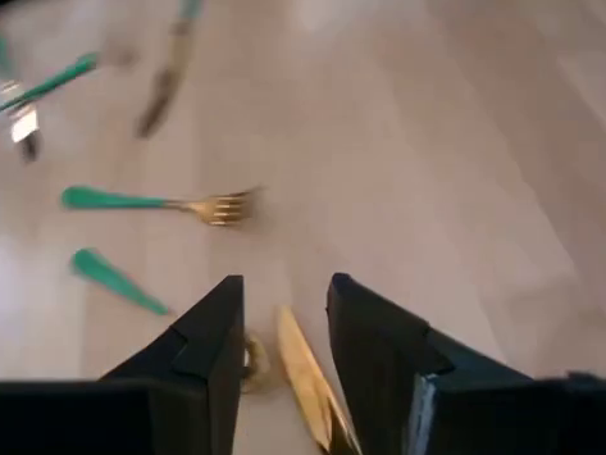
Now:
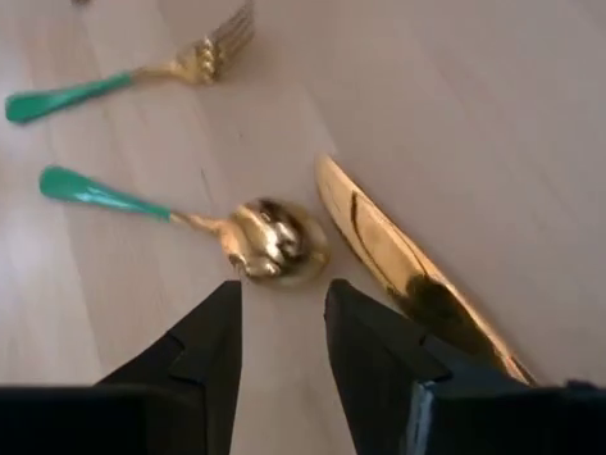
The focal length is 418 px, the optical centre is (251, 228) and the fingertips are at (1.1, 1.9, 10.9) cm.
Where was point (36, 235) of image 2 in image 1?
[58, 297]
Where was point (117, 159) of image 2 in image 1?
[137, 259]
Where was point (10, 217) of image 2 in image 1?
[41, 277]
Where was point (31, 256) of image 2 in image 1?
[48, 313]
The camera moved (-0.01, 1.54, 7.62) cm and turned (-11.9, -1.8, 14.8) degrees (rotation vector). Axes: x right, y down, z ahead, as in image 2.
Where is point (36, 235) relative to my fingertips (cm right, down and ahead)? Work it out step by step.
Match in image 1: (58, 297)
Lens distortion: small
Corrected for the turn = (58, 297) rotated by (11.9, 1.8, -14.8) degrees = (90, 254)
Disparity in x = 90 - 36 = 54 px
Pixels from centre = 90 - 251 = -161 px
Depth = (focal length × move right - pixels from centre × move ahead) / disparity = (418 × (-0.01) - (-161) × 7.62) / 54 = (-4.18 - (-1226.82)) / 54 = 1222.64 / 54 = 22.6 cm
Right of the camera = (x - centre x) × depth / focal length = (36 - 251) × 22.6 / 418 = -11.6 cm
Down from the camera = (y - centre y) × depth / focal length = (235 - 228) × 22.6 / 418 = 0.4 cm
From the fingertips = (right, down, depth) - fingertips = (-11.6, 0.4, 22.6) - (1.1, 1.9, 10.9) = (-12.7, -1.5, 11.7) cm
Would the fingertips close on that exact spot? no
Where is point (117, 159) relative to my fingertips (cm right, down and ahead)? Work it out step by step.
Match in image 1: (137, 259)
Lens distortion: small
Corrected for the turn = (137, 259) rotated by (11.9, 1.8, -14.8) degrees = (151, 199)
Disparity in y = 199 - 159 = 40 px
Pixels from centre = 199 - 228 = -29 px
Depth = (focal length × move down - pixels from centre × move ahead) / disparity = (418 × 1.54 - (-29) × 7.62) / 40 = (643.72 - (-220.98)) / 40 = 864.7 / 40 = 21.6 cm
Right of the camera = (x - centre x) × depth / focal length = (117 - 251) × 21.6 / 418 = -6.9 cm
Down from the camera = (y - centre y) × depth / focal length = (159 - 228) × 21.6 / 418 = -3.6 cm
From the fingertips = (right, down, depth) - fingertips = (-6.9, -3.6, 21.6) - (1.1, 1.9, 10.9) = (-8.0, -5.5, 10.7) cm
Would the fingertips close on that exact spot? no
